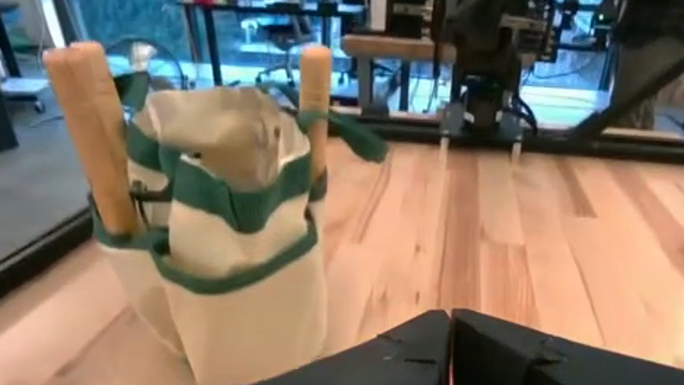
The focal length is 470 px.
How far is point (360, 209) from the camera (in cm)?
51.3
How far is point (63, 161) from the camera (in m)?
2.838
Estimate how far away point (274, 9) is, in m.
3.899
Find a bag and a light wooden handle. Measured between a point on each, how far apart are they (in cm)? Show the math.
Bag: at (220, 270), depth ~ 23.6 cm
Light wooden handle: at (69, 63), depth ~ 20.0 cm
Difference across the image ~ 10.3 cm
Depth difference = 23.6 - 20.0 = 3.6 cm
Straight-line distance = sqrt(difference across the image**2 + depth difference**2) = sqrt(10.3**2 + 3.6**2) = 10.9 cm
